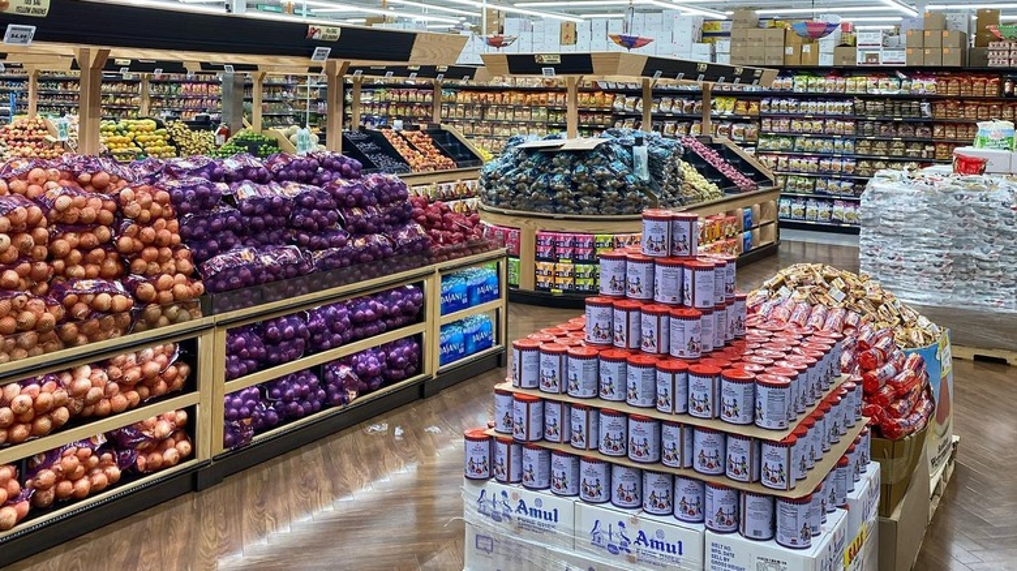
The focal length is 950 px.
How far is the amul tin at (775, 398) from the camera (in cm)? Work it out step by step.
Edges: (772, 374), (772, 430)
True span ~ 15.4 cm
Span in the image = 430 - 374 = 56 px
Distance = focal length * true span / span in the image = 950 * 15.4 / 56 = 261.2 cm
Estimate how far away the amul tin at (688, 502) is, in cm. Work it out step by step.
Edges: (688, 477), (688, 523)
True span ~ 13.1 cm
Span in the image = 523 - 477 = 46 px
Distance = focal length * true span / span in the image = 950 * 13.1 / 46 = 270.5 cm
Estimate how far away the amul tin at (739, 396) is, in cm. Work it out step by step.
Edges: (738, 368), (736, 424)
True span ~ 15.8 cm
Span in the image = sqrt((738 - 736)**2 + (424 - 368)**2) = 56 px
Distance = focal length * true span / span in the image = 950 * 15.8 / 56 = 268.0 cm
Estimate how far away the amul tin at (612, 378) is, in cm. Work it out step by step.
Edges: (615, 348), (610, 401)
True span ~ 15.9 cm
Span in the image = sqrt((615 - 610)**2 + (401 - 348)**2) = 53 px
Distance = focal length * true span / span in the image = 950 * 15.9 / 53 = 285.0 cm
